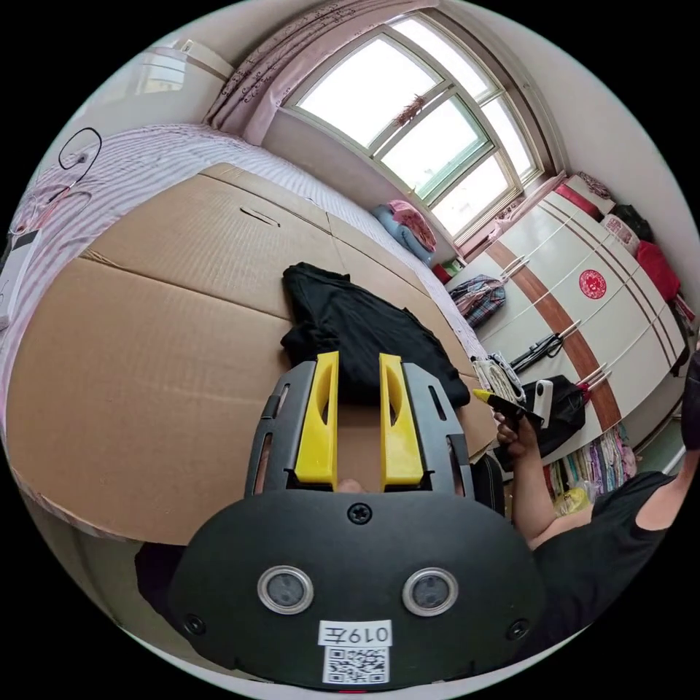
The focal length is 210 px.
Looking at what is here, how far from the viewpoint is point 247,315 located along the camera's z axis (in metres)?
0.381

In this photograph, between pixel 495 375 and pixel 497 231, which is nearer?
pixel 495 375

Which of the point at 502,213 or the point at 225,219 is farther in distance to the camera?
the point at 502,213

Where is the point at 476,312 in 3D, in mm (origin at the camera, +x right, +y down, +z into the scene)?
(2179, -767, 3158)

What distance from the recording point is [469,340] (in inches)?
74.00

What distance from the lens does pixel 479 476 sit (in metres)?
0.661

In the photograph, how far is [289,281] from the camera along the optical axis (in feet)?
1.605

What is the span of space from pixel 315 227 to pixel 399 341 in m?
0.705

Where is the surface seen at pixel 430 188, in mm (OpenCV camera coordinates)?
(1526, -3260, 3014)

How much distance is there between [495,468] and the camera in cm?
69.2

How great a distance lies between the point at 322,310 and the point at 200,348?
31.1 cm

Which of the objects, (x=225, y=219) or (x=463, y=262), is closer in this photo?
(x=225, y=219)

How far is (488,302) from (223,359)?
386.5cm

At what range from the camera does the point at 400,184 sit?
262.1cm

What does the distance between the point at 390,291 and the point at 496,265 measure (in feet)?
12.108

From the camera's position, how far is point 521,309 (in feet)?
9.012

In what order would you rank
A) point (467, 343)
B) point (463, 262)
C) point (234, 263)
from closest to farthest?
point (234, 263) → point (467, 343) → point (463, 262)

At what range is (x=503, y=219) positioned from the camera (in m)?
3.184

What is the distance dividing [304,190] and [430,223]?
292.9 centimetres

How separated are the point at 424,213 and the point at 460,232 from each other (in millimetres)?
1496

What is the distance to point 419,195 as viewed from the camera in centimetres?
312.6

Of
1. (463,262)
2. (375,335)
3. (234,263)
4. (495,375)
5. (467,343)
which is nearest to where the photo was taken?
(234,263)

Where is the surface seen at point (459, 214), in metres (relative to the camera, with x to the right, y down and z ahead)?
(2.364, -3.126, 3.524)
